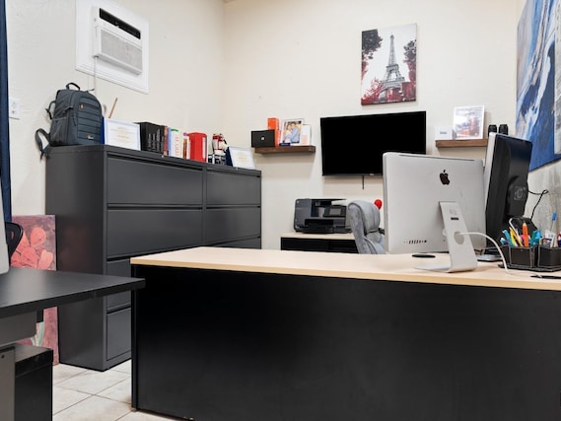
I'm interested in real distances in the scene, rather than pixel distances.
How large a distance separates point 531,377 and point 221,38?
4.58 m

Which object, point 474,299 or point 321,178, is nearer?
point 474,299

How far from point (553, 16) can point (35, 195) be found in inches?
123

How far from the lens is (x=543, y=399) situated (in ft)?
4.65

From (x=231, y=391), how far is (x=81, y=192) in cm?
162

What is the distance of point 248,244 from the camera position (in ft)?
14.7

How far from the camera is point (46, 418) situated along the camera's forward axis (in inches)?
54.2

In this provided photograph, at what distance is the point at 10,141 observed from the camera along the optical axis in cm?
265

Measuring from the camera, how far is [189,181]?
348 cm

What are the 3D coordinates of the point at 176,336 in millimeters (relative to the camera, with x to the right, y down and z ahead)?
(-469, 572, 1954)

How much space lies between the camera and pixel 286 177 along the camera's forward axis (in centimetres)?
469

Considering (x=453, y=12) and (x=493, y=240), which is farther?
(x=453, y=12)

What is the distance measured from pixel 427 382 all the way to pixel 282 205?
3.27m

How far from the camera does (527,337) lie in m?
1.44

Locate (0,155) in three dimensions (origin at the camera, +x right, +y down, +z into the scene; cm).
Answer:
(-159, -31, 246)

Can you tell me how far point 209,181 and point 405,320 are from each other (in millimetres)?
2519

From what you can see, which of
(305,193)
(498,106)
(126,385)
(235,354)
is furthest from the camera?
(305,193)

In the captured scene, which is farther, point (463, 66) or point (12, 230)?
point (463, 66)

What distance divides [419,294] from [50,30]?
287cm

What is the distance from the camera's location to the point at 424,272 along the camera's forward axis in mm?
1608

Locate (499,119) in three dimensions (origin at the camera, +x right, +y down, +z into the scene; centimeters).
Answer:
(199, -82, 389)

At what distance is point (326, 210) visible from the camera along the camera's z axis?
4336mm

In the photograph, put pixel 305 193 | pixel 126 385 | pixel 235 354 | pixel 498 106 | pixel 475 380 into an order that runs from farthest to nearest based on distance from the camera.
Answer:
pixel 305 193
pixel 498 106
pixel 126 385
pixel 235 354
pixel 475 380
